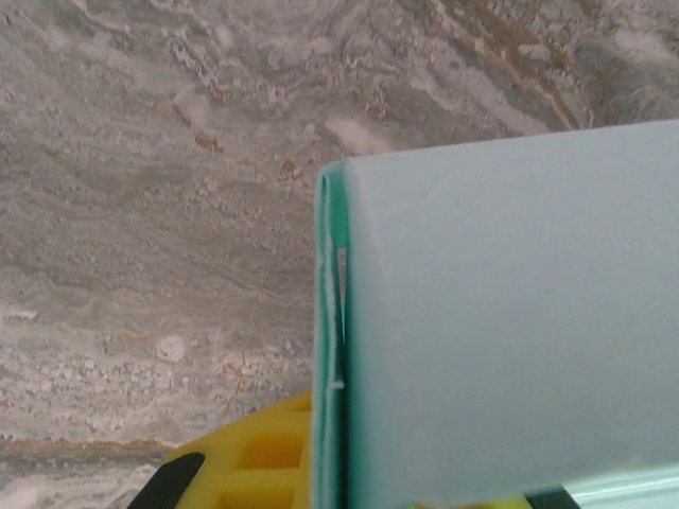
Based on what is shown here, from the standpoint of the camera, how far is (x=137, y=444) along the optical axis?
0.509 feet

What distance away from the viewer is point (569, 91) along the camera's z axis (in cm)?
19.8

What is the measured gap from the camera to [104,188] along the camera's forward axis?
15.9 centimetres

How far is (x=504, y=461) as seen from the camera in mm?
60

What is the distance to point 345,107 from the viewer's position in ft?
0.584

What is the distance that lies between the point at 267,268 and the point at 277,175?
38mm

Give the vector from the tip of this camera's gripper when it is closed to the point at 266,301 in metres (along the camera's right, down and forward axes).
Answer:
(-0.033, -0.016, 0.074)

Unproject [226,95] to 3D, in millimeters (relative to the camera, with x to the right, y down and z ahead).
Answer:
(-48, -65, 169)

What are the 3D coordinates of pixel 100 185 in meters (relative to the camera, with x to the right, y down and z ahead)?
(-0.094, -0.027, 0.159)

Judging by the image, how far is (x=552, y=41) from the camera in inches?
7.81

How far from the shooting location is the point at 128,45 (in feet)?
0.537

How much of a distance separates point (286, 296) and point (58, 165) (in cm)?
10.0

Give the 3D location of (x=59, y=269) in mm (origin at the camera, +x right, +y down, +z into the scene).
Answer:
(-107, 6, 154)

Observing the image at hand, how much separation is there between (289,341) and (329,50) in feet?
0.409

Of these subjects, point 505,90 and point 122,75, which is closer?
point 122,75

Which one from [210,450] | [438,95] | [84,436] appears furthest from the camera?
[438,95]

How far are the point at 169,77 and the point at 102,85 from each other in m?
0.025

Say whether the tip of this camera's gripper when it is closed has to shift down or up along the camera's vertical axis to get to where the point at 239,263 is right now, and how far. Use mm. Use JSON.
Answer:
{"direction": "up", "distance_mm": 32}

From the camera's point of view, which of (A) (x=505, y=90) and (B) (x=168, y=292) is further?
(A) (x=505, y=90)

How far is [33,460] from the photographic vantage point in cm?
14.9

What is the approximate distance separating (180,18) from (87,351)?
0.137 m

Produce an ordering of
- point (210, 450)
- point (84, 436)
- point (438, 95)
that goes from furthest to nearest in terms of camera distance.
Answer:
point (438, 95)
point (84, 436)
point (210, 450)

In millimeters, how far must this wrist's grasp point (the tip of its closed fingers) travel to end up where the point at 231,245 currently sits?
95

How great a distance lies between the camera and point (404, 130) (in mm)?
182

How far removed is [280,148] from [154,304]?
0.261 feet

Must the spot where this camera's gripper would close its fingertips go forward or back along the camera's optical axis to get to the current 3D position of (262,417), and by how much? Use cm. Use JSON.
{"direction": "back", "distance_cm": 1.8}

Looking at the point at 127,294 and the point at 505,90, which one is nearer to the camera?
the point at 127,294
